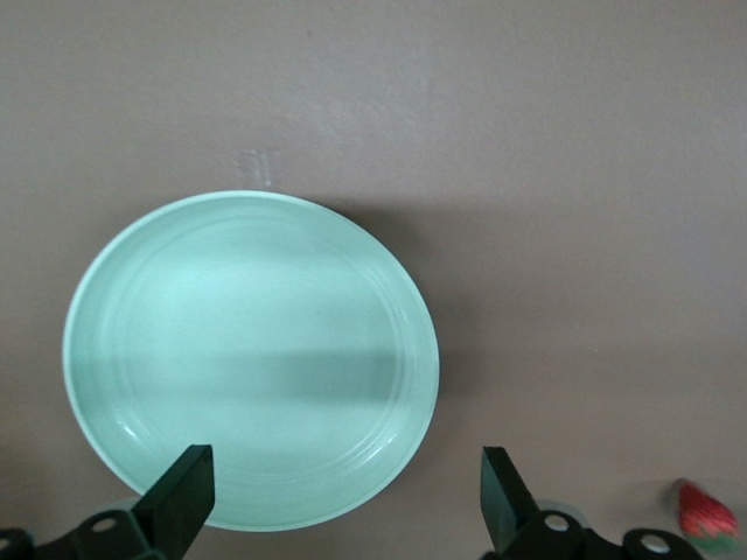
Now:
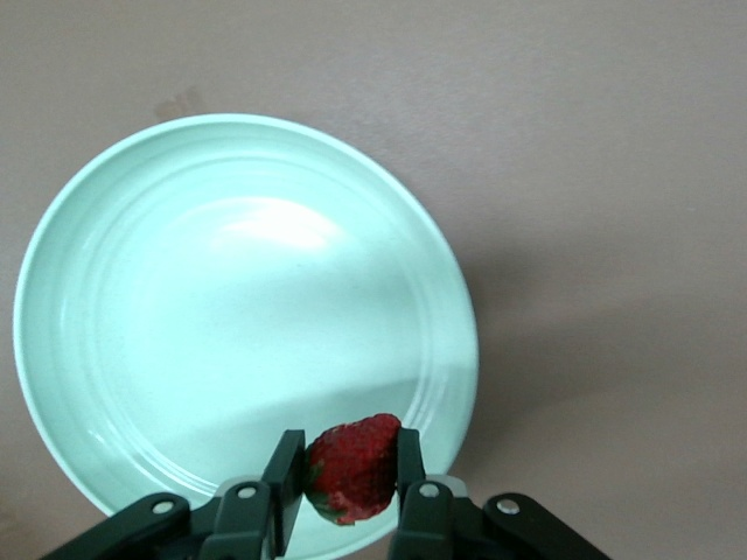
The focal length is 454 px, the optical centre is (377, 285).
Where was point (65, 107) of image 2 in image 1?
[156, 127]
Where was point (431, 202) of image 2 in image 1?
[428, 295]
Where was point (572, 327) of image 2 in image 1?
[494, 406]
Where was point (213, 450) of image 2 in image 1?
[203, 431]
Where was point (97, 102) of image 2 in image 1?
[186, 132]
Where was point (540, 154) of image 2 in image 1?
[513, 286]
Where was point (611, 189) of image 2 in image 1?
[550, 323]
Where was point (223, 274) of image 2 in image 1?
[254, 303]
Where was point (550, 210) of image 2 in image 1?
[507, 325]
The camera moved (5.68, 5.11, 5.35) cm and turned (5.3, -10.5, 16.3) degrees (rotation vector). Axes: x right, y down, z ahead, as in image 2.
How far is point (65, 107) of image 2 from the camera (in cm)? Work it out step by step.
In image 1: (156, 127)
Lens distortion: small
With the camera's turn undone = (156, 127) rotated by (-5.3, 10.5, -16.3) degrees = (228, 232)
Disparity in x = 228 − 65 = 163 px
Pixels from centre = 228 − 377 = -149 px
Depth = (focal length × move right − pixels from centre × move ahead) ÷ disparity = (454 × 5.68 − (-149) × 5.35) ÷ 163 = (2578.72 − (-797.15)) ÷ 163 = 3375.87 ÷ 163 = 20.7 cm
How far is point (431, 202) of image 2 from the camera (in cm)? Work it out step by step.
In image 1: (428, 295)
Lens distortion: small
With the camera's turn undone = (428, 295) rotated by (-5.3, 10.5, -16.3) degrees = (521, 310)
Disparity in y = 310 − 202 = 108 px
Pixels from centre = 310 − 285 = 25 px
Depth = (focal length × move down − pixels from centre × move ahead) ÷ disparity = (454 × 5.11 − 25 × 5.35) ÷ 108 = (2319.94 − 133.75) ÷ 108 = 2186.19 ÷ 108 = 20.2 cm
